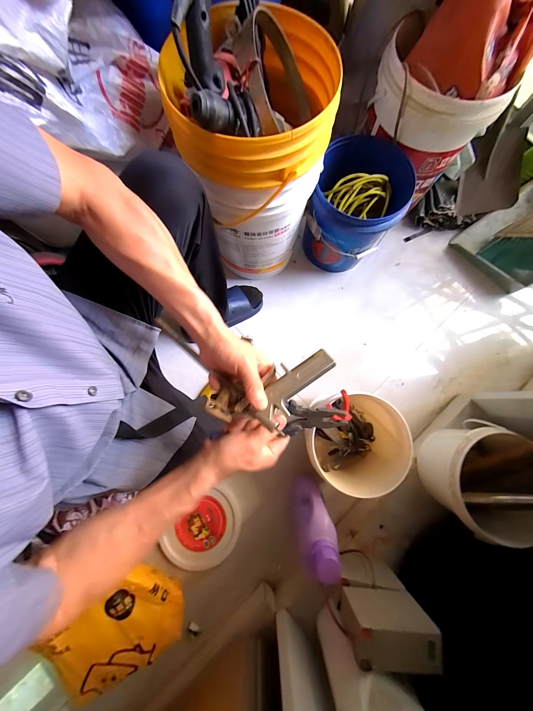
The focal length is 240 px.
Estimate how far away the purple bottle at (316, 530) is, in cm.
54.7
